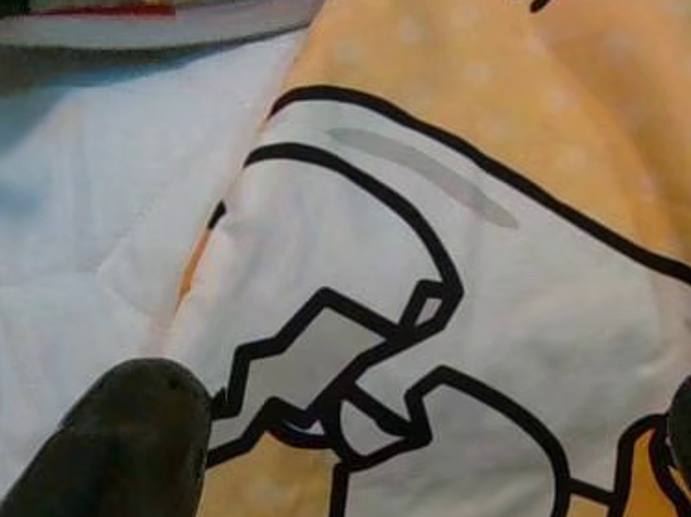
(1) please estimate depth for the surface at column 207, row 250
Solution: 262 mm.
(2) Is the surface at column 241, row 375 less than 200 mm away from where the picture was taken? Yes or no?
Solution: No.
(3) camera to the surface at column 372, row 43 distance pls
Solution: 290 mm.
(4) Which one's further back, the surface at column 13, row 89 or the surface at column 211, row 342?
Solution: The surface at column 13, row 89.
(5) depth of the surface at column 268, row 438
Solution: 252 mm.
(6) depth of the surface at column 658, row 135
Solution: 271 mm.
